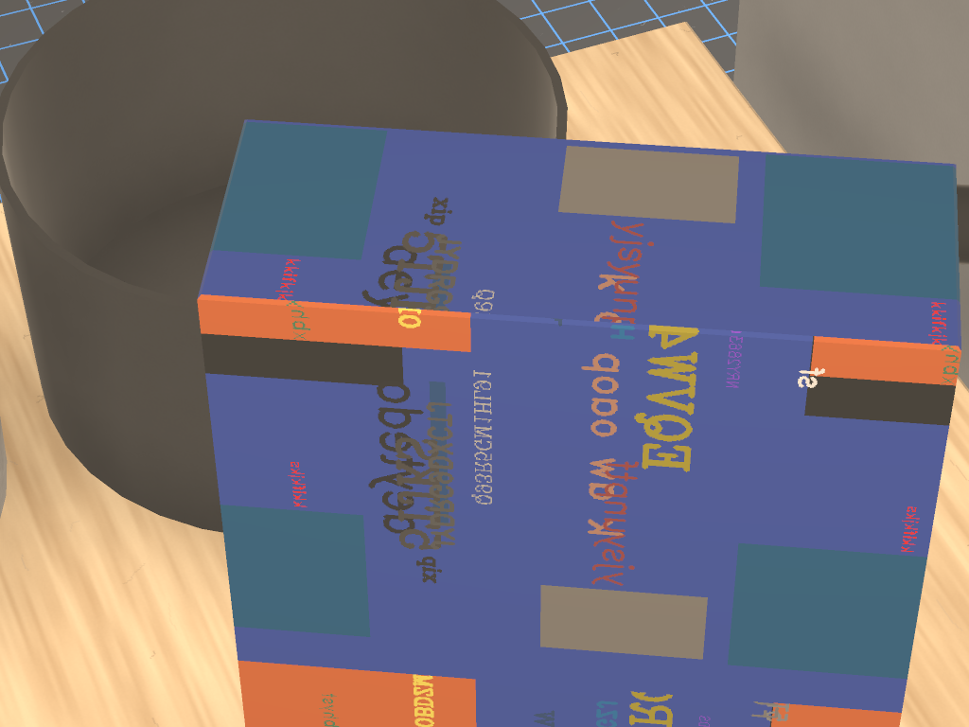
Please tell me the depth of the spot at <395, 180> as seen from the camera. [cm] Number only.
59
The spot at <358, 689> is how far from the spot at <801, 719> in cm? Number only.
11
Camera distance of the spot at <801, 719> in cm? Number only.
64
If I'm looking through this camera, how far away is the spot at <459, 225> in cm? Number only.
57
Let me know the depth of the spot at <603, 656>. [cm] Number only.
63
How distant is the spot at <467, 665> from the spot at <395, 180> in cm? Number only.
12
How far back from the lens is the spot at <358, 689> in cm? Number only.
65
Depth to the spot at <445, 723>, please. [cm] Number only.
65
